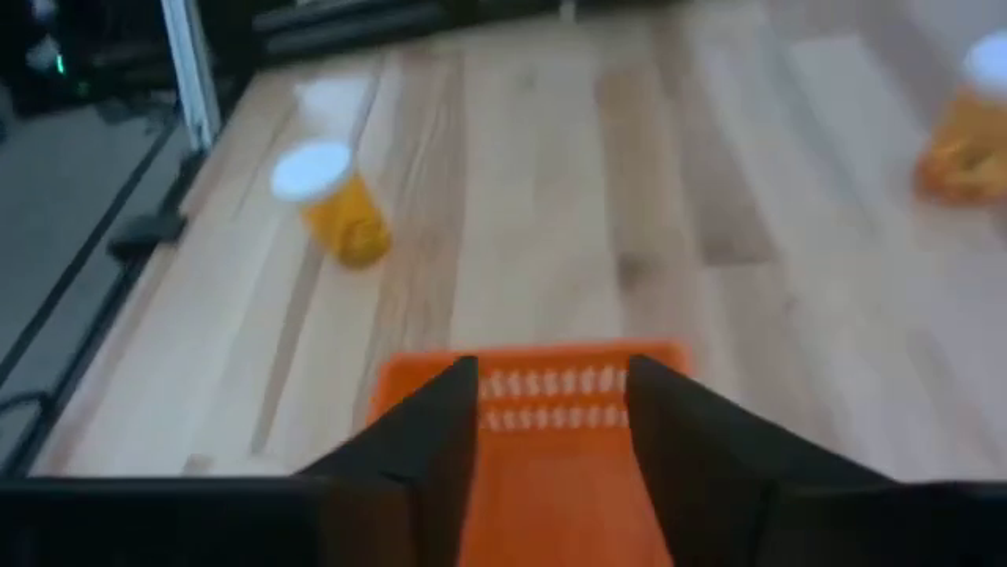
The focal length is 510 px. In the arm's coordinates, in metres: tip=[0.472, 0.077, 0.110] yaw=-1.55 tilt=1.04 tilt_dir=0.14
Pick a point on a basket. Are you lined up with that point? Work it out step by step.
Basket: pixel (560, 512)
Spot straight below the gripper: (592, 516)
Error right in the image ≈ -0.012 m
Error up in the image ≈ 0.001 m
Image right, in the arm's axes = (cos(yaw), sin(yaw)) = (cos(-1.55), sin(-1.55)) = (0.021, -1.000)
Image up, in the arm's axes = (-sin(yaw), cos(yaw)) = (1.000, 0.021)
Move = error right · image right + error up · image up = -0.012 · (0.021, -1.000) + 0.001 · (1.000, 0.021) = (0.001, 0.012) m
Target = tip + move = (0.472, 0.077) + (0.001, 0.012) = (0.473, 0.089) m
Length of the move = √(0.001² + 0.012²) = 0.012 m
Lined up (within 0.02 m)? 0.012 < 0.02, so yes
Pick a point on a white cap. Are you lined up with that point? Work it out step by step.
White cap: pixel (312, 170)
Spot straight below the gripper: (592, 516)
Error right in the image ≈ -0.126 m
Error up in the image ≈ 0.159 m
Image right, in the arm's axes = (cos(yaw), sin(yaw)) = (cos(-1.55), sin(-1.55)) = (0.021, -1.000)
Image up, in the arm's axes = (-sin(yaw), cos(yaw)) = (1.000, 0.021)
Move = error right · image right + error up · image up = -0.126 · (0.021, -1.000) + 0.159 · (1.000, 0.021) = (0.156, 0.129) m
Target = tip + move = (0.472, 0.077) + (0.156, 0.129) = (0.628, 0.206) m
Length of the move = √(0.156² + 0.129²) = 0.202 m
Lined up (within 0.02 m)? 0.202 ≥ 0.02, so no
